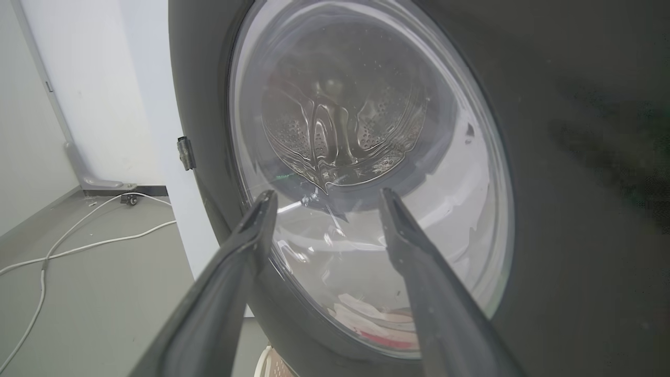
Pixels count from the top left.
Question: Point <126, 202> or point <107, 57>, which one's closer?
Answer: Point <107, 57>.

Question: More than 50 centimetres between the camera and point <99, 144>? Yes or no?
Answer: Yes.

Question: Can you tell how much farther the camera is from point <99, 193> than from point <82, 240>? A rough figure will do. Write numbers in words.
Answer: Twenty-one centimetres.

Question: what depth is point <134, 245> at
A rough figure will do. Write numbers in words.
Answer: Eighty-five centimetres.

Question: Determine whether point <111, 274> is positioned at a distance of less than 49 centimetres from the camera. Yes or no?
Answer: No.

